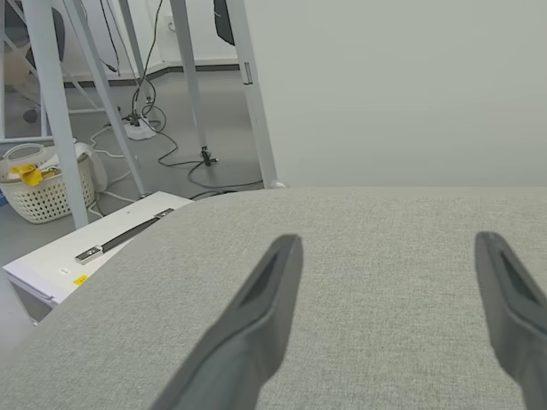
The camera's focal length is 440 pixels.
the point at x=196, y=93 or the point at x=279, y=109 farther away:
point at x=196, y=93
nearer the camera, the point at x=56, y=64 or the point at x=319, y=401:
point at x=319, y=401
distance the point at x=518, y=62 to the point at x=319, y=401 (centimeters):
50.7
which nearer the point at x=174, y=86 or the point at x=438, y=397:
point at x=438, y=397
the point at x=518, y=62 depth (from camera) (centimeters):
51.8
